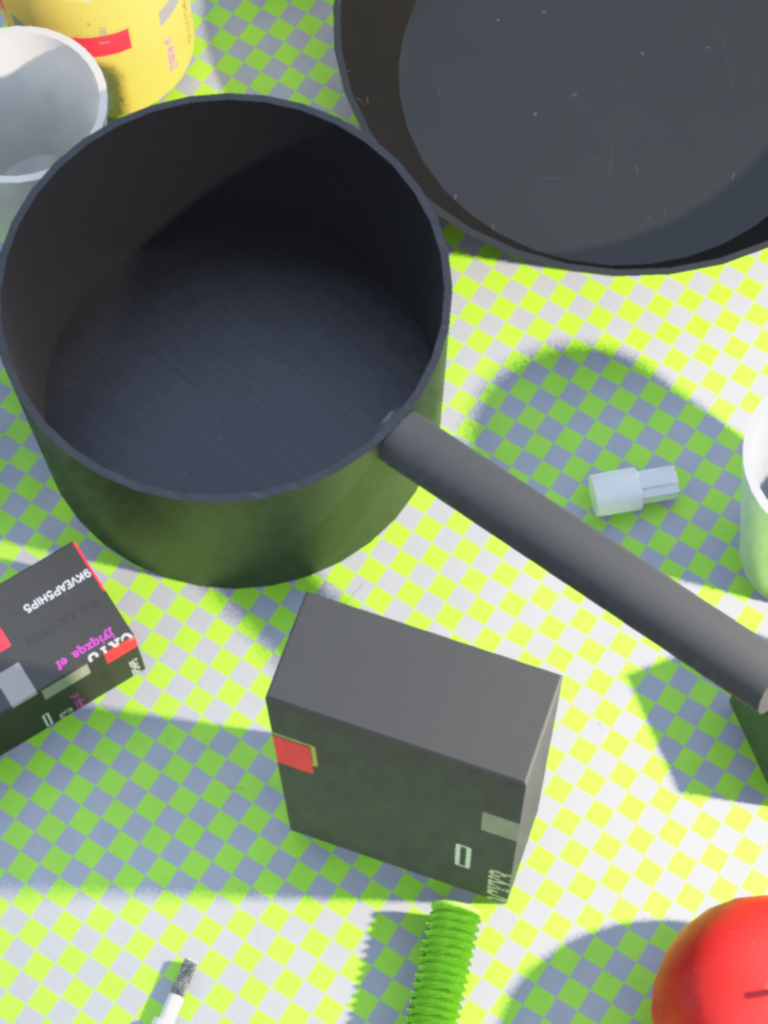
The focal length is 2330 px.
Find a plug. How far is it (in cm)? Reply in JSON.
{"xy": [631, 489], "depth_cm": 91.7}
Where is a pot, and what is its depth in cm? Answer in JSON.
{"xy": [274, 364], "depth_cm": 95.1}
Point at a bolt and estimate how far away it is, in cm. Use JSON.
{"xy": [177, 993], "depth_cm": 85.2}
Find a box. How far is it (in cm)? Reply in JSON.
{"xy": [410, 745], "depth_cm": 72.2}
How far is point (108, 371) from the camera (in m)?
0.951
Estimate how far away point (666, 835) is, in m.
0.879
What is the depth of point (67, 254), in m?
0.928
